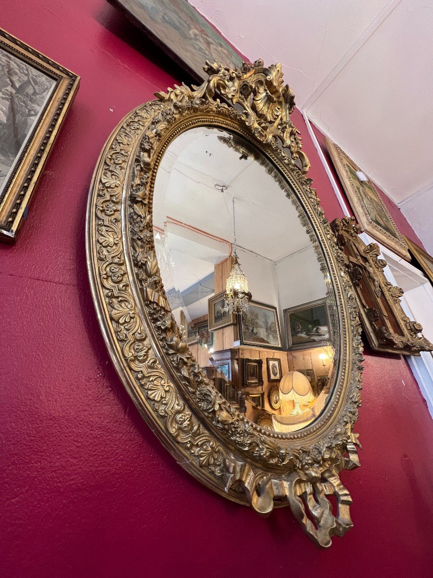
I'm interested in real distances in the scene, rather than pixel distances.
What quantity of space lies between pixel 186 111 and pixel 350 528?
96cm

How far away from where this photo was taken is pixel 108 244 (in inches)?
19.1

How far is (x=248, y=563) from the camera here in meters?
0.47

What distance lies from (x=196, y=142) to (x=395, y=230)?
1840mm

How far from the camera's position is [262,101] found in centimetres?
100

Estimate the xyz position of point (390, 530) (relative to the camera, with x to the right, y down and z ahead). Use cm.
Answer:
(45, 62, 71)

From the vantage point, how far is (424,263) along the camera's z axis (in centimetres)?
213

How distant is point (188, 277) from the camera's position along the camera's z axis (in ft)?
1.90

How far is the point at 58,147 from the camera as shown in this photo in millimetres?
583

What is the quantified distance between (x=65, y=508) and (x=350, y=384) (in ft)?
2.22

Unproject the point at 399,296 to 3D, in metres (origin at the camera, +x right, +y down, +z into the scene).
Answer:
(0.80, 0.03, 1.21)

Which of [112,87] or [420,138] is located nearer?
[112,87]

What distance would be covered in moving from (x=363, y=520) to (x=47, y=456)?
0.75 metres

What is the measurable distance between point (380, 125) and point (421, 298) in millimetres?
1356

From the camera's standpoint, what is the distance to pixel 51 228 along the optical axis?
19.6 inches

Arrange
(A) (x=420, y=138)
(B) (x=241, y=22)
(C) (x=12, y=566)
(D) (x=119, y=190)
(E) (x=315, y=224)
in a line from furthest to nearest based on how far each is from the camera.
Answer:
(A) (x=420, y=138), (B) (x=241, y=22), (E) (x=315, y=224), (D) (x=119, y=190), (C) (x=12, y=566)

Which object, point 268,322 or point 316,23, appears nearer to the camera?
point 268,322

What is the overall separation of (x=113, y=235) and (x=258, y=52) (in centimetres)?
179

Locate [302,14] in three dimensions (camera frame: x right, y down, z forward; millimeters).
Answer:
(467, -1480, 1490)

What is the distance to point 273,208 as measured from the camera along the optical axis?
93 centimetres

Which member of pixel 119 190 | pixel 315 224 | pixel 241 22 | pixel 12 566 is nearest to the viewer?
pixel 12 566

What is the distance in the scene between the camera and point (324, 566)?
0.57m

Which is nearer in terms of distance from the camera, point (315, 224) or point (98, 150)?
point (98, 150)
